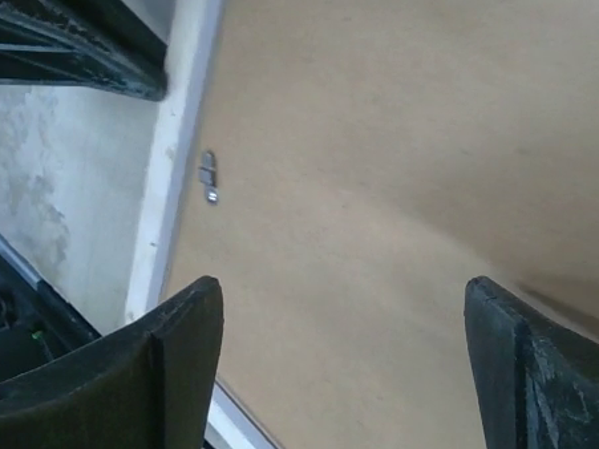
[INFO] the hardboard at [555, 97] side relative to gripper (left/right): Right
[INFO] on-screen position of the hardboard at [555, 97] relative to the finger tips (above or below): Above
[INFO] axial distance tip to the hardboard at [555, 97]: 31 millimeters
